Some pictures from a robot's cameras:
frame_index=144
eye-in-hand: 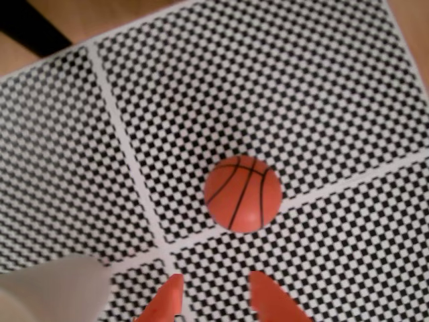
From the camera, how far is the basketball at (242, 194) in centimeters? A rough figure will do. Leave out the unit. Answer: 16
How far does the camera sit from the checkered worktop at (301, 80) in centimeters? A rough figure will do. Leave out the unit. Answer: 22
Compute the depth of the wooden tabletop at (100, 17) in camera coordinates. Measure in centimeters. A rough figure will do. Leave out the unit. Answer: 23
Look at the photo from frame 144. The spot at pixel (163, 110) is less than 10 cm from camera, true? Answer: no
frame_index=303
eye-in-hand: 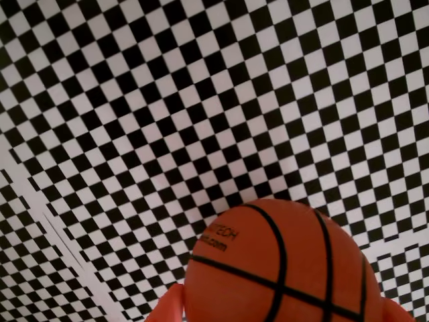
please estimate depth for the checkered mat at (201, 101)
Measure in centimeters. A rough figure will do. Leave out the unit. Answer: 9
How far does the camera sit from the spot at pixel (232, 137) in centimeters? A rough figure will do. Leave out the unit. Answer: 9
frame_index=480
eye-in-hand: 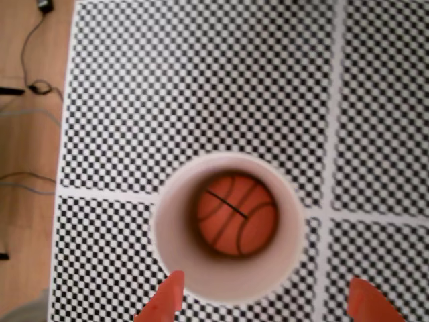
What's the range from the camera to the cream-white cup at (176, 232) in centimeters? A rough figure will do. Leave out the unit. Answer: 18
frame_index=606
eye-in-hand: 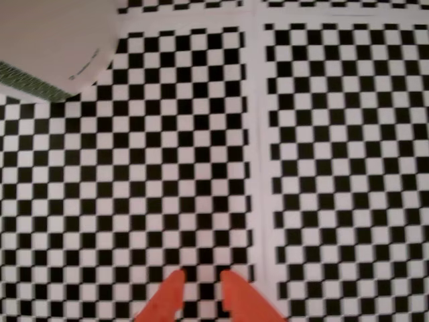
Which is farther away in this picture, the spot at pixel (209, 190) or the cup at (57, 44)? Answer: spot at pixel (209, 190)
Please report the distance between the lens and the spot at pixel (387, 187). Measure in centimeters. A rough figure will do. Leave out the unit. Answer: 9
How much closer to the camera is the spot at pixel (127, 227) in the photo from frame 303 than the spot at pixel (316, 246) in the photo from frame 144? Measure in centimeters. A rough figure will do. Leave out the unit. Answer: 10
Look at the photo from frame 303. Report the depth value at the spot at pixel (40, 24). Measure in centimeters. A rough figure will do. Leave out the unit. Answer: 8
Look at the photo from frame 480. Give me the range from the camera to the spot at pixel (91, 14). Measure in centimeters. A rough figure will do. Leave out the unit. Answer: 26
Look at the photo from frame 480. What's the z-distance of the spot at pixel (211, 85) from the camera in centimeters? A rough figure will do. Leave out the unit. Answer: 24
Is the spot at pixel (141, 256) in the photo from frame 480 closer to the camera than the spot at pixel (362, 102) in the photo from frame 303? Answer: no
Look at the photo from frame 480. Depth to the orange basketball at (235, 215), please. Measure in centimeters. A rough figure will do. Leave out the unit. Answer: 23
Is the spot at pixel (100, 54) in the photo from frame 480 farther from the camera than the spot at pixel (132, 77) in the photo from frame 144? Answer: yes
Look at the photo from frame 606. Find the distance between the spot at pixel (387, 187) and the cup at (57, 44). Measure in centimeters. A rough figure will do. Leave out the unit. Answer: 13
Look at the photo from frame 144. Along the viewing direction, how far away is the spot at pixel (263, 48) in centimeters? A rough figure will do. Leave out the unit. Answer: 22
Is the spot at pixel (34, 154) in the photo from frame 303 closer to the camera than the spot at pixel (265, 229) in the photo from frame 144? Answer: yes
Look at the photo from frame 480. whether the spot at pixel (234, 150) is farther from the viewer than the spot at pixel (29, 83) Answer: no
